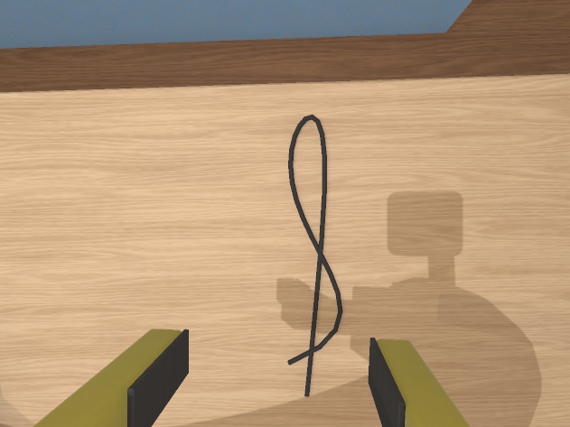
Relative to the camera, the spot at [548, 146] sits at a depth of 282 millimeters.
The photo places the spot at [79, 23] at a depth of 858 millimeters.
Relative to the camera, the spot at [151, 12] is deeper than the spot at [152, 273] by 512 millimeters.
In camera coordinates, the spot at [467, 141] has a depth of 285 millimeters.
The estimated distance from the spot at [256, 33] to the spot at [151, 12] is 261 millimeters.
